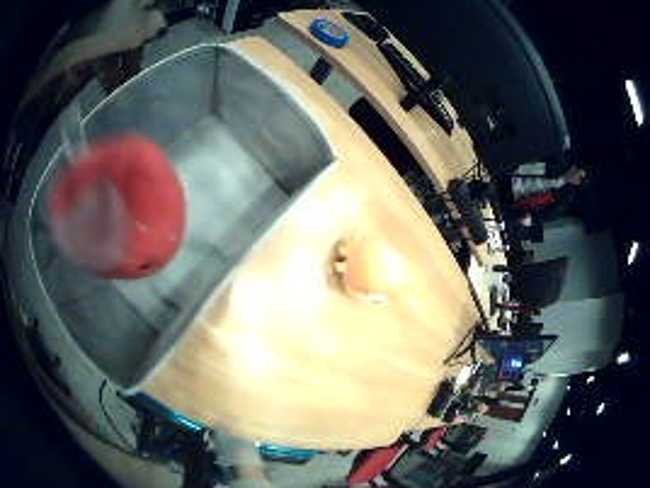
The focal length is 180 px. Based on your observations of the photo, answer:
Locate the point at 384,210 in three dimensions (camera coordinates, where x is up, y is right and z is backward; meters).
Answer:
(0.083, 0.152, -0.445)

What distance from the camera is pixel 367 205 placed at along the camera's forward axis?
1.372 feet

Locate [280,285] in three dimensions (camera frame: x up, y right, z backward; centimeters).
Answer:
(-7.3, -7.8, -31.5)

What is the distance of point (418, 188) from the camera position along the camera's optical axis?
1.534 metres

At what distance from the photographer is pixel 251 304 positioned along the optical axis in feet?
0.948

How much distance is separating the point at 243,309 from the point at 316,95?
1.632ft

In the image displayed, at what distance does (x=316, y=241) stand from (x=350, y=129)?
30.5cm

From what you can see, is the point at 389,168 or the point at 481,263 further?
the point at 481,263

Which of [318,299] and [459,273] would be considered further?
[459,273]

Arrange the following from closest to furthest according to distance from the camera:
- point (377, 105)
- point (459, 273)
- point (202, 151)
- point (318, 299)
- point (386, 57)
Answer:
point (202, 151)
point (318, 299)
point (377, 105)
point (386, 57)
point (459, 273)

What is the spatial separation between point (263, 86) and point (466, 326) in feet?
4.120

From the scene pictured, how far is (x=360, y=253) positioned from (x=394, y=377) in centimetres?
42.3

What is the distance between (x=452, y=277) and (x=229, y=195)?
2.517ft

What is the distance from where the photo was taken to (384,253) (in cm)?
31.5

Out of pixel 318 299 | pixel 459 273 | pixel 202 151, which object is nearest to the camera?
pixel 202 151

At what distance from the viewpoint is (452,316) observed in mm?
617

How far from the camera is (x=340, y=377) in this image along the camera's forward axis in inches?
14.46

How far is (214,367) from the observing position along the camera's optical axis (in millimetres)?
250

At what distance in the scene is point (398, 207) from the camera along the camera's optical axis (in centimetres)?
47.5

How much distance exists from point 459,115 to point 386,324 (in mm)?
667

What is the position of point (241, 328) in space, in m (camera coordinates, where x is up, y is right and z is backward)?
(-0.145, -0.138, -0.279)

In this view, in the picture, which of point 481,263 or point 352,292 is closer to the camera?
point 352,292

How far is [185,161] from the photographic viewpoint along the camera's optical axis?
0.757ft
